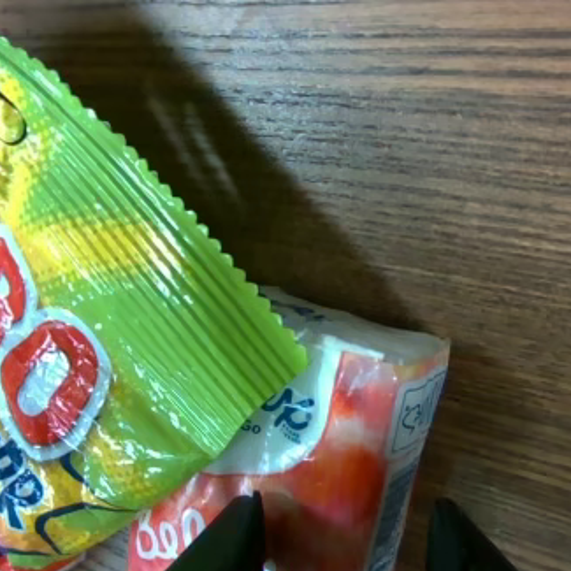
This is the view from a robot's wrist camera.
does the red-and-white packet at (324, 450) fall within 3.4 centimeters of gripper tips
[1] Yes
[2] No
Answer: [1]
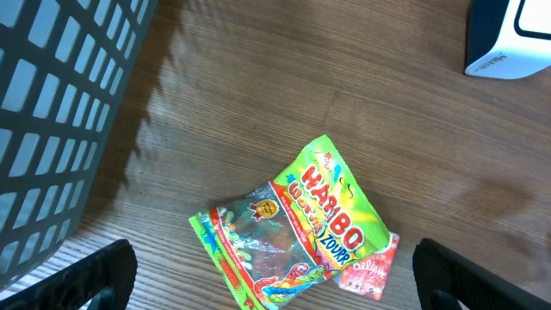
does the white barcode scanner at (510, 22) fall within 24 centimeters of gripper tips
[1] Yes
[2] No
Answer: [2]
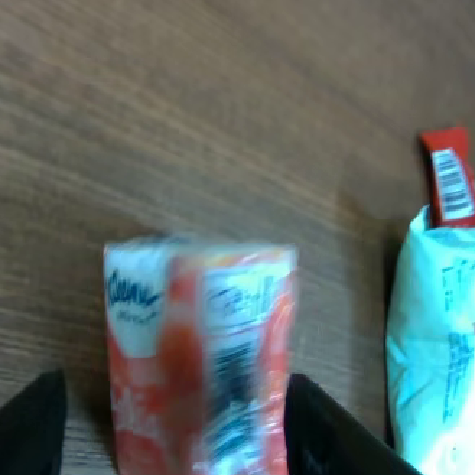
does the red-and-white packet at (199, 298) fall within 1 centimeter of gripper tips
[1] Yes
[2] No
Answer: [2]
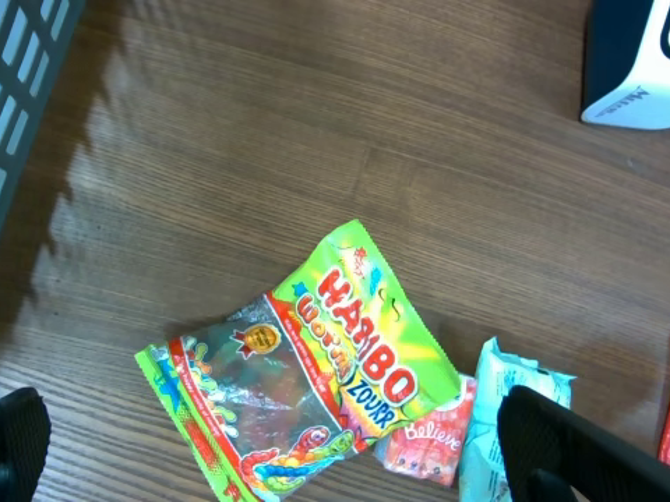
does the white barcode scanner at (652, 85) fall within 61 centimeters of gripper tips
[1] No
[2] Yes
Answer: [2]
